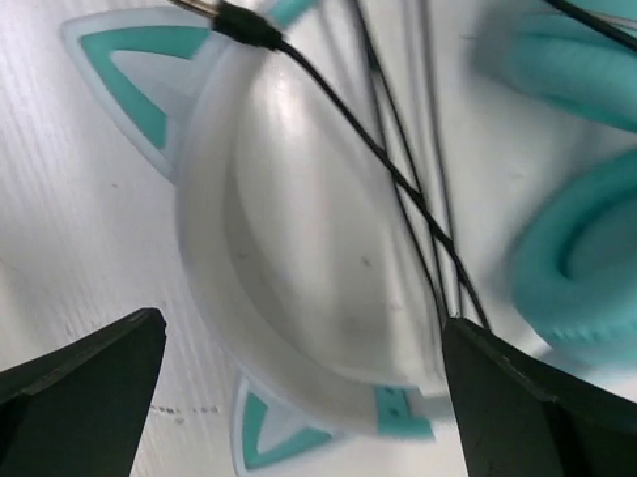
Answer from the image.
Okay, how far behind point x=220, y=67 does point x=556, y=194 sit?
Around 39 mm.
Point x=326, y=238 vs point x=610, y=62, which is nearer the lens?
Point x=610, y=62.
In three-dimensional space, how far apart are point x=383, y=171 and point x=220, y=67?
Around 69 mm.
Tell me the distance from the viewpoint to point x=399, y=214.
Around 202 mm.
camera to point x=165, y=130 distance pls
Around 176 mm.
how far away is point x=383, y=171 from the camera in this shot
Around 195 mm.
